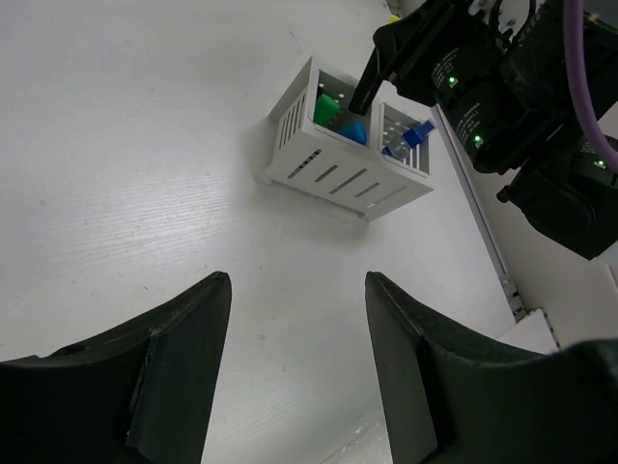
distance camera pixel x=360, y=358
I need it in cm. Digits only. 50.0
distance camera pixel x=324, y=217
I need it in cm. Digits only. 53.3
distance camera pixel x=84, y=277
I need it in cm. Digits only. 37.1
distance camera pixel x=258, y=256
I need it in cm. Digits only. 46.8
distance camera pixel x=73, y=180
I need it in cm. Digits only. 39.0
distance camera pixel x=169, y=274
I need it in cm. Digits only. 41.2
